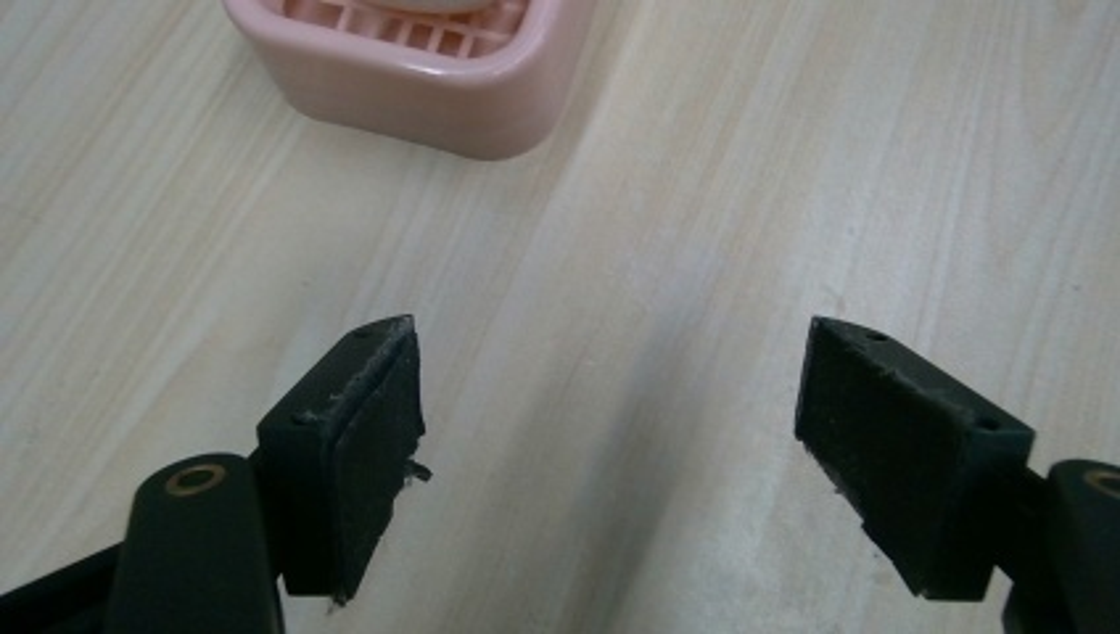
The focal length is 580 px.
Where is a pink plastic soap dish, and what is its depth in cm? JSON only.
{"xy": [453, 83], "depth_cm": 13.3}
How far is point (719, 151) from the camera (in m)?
0.162
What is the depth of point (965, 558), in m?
0.069
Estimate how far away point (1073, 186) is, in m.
0.158
